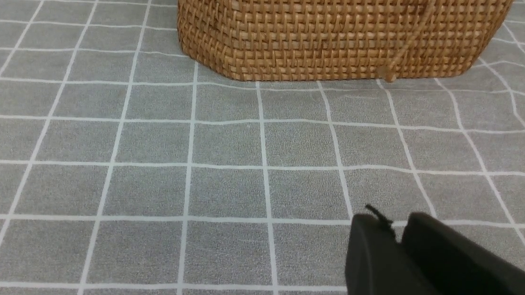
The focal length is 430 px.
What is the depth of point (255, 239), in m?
0.221
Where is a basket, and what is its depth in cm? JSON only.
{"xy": [336, 17], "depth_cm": 28.2}
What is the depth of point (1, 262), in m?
0.203
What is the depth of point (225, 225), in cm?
22.6
